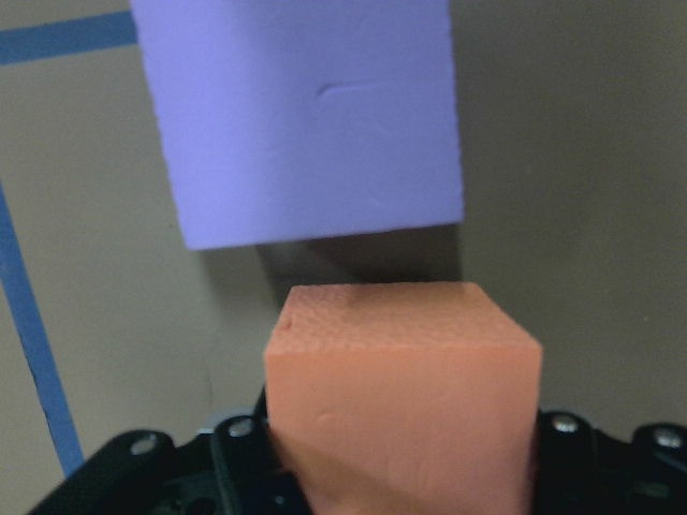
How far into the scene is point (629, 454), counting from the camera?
approx. 10.4 cm

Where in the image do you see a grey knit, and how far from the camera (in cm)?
can't see any grey knit

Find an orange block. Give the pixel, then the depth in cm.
(403, 396), 10.8 cm

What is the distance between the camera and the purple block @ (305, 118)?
approx. 9.7 cm

